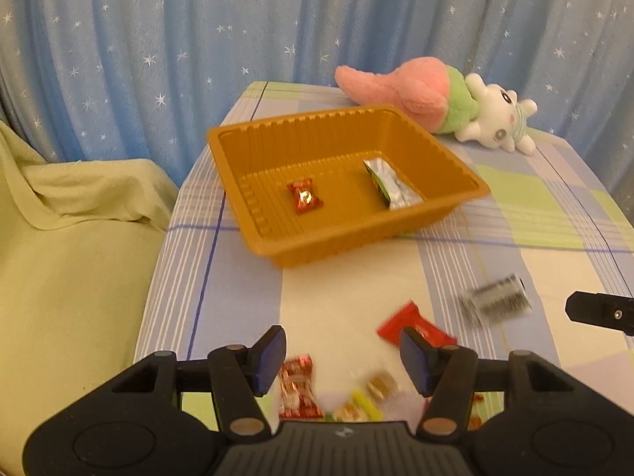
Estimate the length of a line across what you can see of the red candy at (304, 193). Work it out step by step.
Physical size ≈ 3.6 cm
Edges: (300, 181), (311, 210)
Size in pixels = √((311 − 300)² + (210 − 181)²) = 31 px
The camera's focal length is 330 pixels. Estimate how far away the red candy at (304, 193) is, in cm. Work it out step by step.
Depth = focal length × physical size / size in pixels = 330 × 3.6 / 31 = 38.3 cm
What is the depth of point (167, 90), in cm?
65.1
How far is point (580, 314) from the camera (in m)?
0.16
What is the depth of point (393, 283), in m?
0.33
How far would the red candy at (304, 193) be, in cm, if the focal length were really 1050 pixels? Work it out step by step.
Depth = focal length × physical size / size in pixels = 1050 × 3.6 / 31 = 121.9 cm
